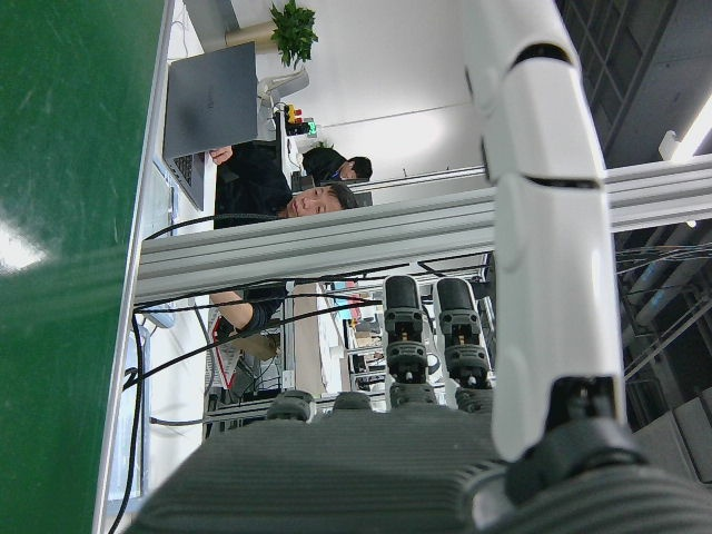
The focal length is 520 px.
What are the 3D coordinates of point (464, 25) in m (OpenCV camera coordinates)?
(0.019, -0.043, 0.091)

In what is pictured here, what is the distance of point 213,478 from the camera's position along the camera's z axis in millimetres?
82

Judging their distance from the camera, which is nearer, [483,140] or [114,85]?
[483,140]

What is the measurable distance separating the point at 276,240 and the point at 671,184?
0.407 meters

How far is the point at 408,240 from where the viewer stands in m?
0.531

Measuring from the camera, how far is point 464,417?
0.328 feet

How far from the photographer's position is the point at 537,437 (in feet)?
0.220

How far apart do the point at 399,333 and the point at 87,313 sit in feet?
0.648

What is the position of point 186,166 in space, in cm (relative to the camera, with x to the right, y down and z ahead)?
(-41.4, -25.3, 124.9)

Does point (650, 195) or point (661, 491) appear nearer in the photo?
point (661, 491)

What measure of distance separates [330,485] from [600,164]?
0.200 feet

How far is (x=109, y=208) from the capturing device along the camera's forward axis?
1.157 feet

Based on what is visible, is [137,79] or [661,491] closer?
[661,491]

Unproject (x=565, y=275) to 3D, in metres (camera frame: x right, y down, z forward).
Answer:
(0.027, 0.001, 0.067)

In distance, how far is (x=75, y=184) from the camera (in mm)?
314

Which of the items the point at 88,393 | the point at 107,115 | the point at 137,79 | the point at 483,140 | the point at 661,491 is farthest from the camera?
the point at 137,79

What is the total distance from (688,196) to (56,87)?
21.76 inches

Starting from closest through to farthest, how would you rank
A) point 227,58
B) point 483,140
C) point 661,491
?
point 661,491, point 483,140, point 227,58

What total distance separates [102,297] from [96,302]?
1.0 cm

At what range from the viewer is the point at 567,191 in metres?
0.069

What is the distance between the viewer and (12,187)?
25.5 cm

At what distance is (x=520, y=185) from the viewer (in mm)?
72
